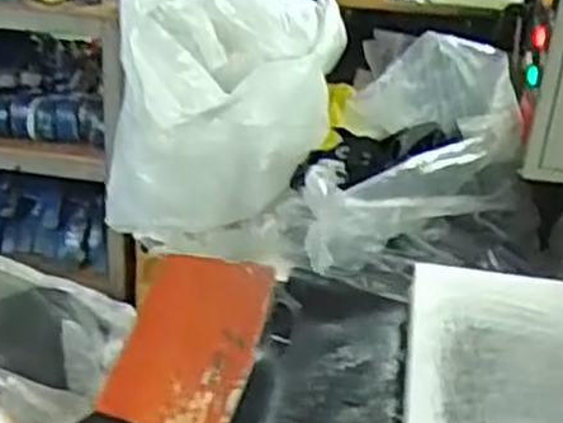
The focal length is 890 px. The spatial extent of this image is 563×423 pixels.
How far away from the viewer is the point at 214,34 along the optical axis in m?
1.459

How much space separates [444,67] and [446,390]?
857 millimetres

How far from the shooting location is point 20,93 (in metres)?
1.539

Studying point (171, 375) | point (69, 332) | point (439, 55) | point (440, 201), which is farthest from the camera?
point (69, 332)

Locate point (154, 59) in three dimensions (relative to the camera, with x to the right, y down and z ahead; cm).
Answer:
(-18.9, -22.6, 132.2)

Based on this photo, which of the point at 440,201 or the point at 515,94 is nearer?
the point at 440,201

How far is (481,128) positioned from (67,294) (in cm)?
79.4

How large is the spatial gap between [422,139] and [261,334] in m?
0.699

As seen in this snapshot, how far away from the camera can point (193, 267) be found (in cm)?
85.1

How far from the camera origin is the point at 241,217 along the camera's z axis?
152.8cm

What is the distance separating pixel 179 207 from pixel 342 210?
15.11 inches

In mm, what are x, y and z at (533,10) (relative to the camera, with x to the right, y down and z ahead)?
(401, -319, 1421)

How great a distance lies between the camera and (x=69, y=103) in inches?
59.97

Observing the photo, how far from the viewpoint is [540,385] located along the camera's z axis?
28.29 inches

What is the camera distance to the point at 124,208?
1.492 metres

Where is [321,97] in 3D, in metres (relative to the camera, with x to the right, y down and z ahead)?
(0.063, -0.179, 1.400)

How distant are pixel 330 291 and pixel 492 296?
146 millimetres

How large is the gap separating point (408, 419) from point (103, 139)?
3.221ft

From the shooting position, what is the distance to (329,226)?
1225mm

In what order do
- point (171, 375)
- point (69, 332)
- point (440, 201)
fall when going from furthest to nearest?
point (69, 332)
point (440, 201)
point (171, 375)

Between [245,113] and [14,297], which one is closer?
[245,113]

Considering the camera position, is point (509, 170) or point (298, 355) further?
point (509, 170)

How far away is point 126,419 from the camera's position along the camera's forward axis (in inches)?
26.46
